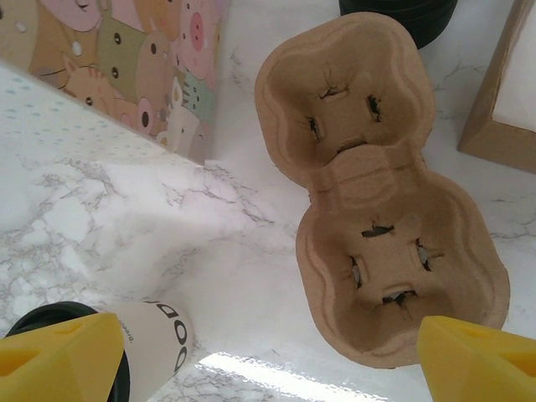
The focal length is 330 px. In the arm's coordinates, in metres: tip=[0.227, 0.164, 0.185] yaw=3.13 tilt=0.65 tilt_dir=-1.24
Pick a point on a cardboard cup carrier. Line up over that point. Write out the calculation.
Cardboard cup carrier: pixel (377, 193)
Going straight down, the gripper lands at: (316, 296)
Offset right in the image ≈ 0.037 m
Offset up in the image ≈ 0.059 m
Image right, in the arm's axes = (cos(yaw), sin(yaw)) = (cos(3.13), sin(3.13)) = (-1.000, 0.012)
Image up, in the arm's axes = (-sin(yaw), cos(yaw)) = (-0.012, -1.000)
Move = offset right · image right + offset up · image up = 0.037 · (-1.000, 0.012) + 0.059 · (-0.012, -1.000) = (-0.038, -0.059) m
New position = tip + move = (0.227, 0.164) + (-0.038, -0.059) = (0.189, 0.105) m
Distance to move = √((-0.038)² + (-0.059)²) = 0.070 m
Lined up already (within 0.02 m)? 0.070 ≥ 0.02, so no
